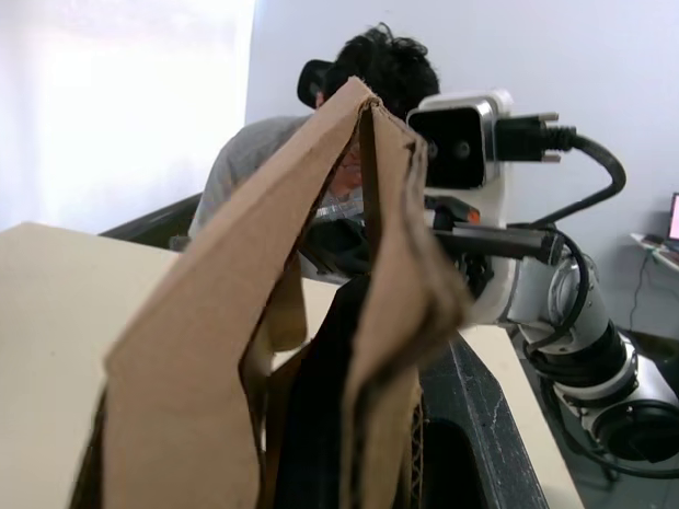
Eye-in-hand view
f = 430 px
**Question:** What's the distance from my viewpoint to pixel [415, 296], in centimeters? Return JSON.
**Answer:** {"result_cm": 7}

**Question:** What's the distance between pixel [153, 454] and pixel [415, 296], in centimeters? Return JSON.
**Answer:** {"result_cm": 4}

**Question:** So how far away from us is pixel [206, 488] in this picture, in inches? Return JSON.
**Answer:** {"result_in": 2}

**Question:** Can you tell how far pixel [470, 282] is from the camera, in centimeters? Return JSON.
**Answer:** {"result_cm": 22}

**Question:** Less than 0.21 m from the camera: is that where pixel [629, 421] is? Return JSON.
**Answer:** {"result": false}

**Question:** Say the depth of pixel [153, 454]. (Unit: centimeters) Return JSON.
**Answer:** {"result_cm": 6}

